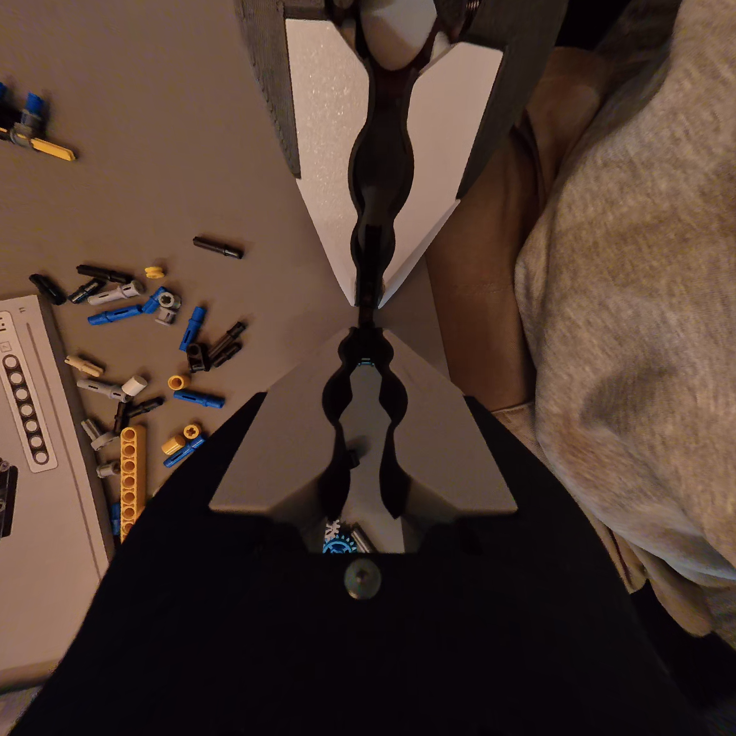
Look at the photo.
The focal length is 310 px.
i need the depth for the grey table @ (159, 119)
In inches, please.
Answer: 6.1 in
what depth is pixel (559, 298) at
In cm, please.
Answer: 15.6 cm
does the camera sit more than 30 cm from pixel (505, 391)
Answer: No
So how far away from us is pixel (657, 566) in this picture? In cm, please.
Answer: 21.0 cm
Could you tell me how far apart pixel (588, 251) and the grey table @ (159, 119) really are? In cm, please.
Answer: 22.2 cm
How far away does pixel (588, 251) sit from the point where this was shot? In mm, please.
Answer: 150 mm
